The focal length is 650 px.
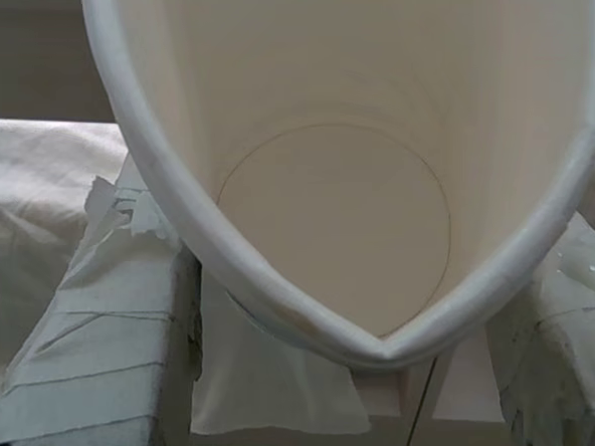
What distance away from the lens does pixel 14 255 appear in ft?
2.282

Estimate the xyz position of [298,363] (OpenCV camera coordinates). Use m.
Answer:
(0.000, 0.145, 0.695)

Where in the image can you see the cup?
[351,61]

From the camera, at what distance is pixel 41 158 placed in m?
0.706

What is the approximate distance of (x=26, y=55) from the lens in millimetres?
399

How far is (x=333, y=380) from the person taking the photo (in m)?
0.714

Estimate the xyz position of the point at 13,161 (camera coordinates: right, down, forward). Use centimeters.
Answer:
(-31.3, -6.8, 70.7)

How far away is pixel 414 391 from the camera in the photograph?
0.697m

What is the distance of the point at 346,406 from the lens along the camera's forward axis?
0.725 m

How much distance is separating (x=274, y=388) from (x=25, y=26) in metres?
0.468

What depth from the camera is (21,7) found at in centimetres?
37.1

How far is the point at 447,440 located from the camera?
76.7 cm

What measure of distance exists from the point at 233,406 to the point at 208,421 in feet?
0.103
